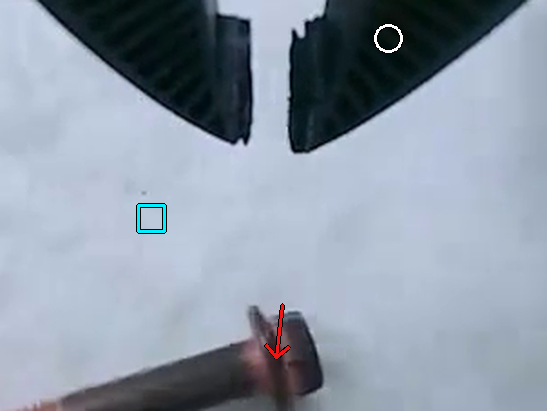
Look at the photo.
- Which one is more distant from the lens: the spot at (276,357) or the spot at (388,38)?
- The spot at (276,357) is deeper.
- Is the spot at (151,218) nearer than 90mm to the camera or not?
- no
